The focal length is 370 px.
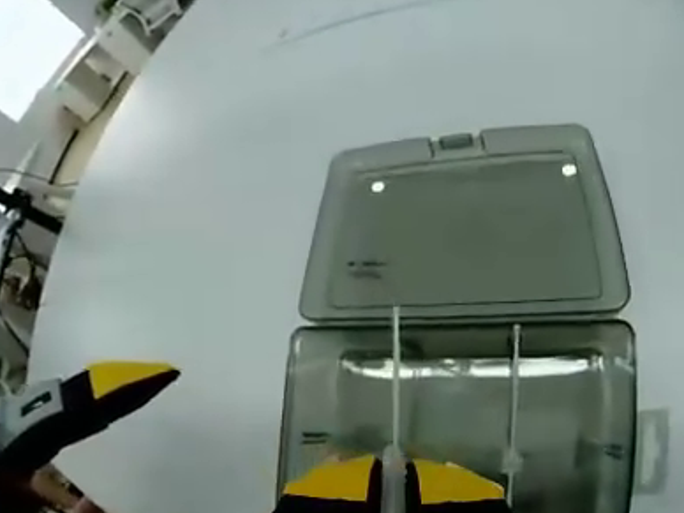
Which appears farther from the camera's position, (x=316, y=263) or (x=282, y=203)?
(x=282, y=203)

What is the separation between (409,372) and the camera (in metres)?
0.19

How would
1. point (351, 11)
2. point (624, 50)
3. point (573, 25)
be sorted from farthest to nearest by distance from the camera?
point (351, 11), point (573, 25), point (624, 50)

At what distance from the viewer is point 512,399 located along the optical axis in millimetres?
158

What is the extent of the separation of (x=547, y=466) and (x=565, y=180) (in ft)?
0.49

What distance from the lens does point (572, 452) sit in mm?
137

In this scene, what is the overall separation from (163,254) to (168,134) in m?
0.21

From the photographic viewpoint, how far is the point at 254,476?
20.9 cm

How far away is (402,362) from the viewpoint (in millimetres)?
196

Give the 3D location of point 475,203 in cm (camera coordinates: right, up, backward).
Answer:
(7.1, 3.0, -19.1)

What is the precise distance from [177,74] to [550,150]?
62.7 centimetres

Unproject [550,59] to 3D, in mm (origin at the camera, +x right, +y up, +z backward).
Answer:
(161, 168, -239)

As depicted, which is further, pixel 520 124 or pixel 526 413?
pixel 520 124

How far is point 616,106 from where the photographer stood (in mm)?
198

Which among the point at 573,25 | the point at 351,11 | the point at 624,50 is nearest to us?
the point at 624,50

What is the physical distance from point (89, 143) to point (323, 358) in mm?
4353

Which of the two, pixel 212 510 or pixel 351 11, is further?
pixel 351 11

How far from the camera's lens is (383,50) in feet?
1.07

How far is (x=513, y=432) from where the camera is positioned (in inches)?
6.08

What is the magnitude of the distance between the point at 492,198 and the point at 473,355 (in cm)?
8.5

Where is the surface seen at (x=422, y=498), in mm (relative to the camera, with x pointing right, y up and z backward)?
(19, -62, -79)

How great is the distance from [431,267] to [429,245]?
0.042ft

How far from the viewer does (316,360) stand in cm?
18.7
